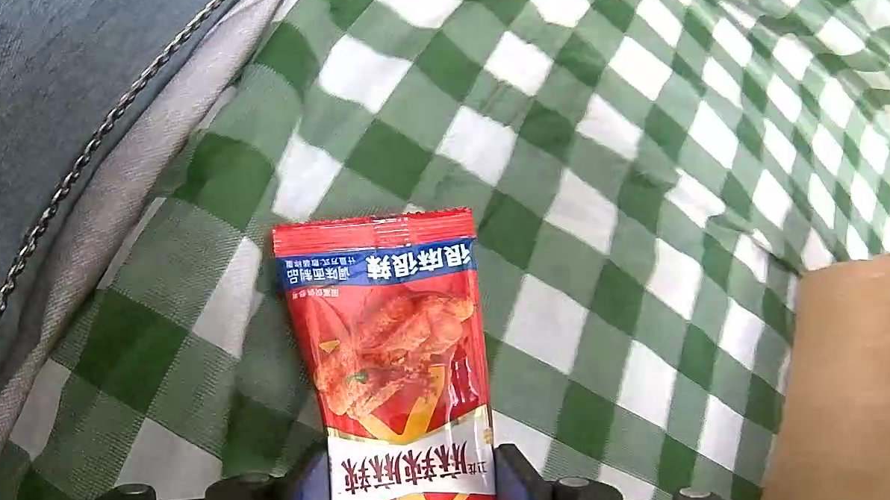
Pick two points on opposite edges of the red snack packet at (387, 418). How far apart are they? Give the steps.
Actual span ~ 4.5 cm
Edges: (327, 428), (487, 404)
Apparent span = sqrt((487 - 327)**2 + (428 - 404)**2) = 162 px
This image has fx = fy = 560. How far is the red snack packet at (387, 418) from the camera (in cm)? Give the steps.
Depth = focal length * actual span / apparent span = 560 * 4.5 / 162 = 15.6 cm
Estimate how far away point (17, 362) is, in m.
0.135
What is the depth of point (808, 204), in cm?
31.7
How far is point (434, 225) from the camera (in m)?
0.161
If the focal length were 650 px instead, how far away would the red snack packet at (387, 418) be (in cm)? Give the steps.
Depth = focal length * actual span / apparent span = 650 * 4.5 / 162 = 18.1 cm
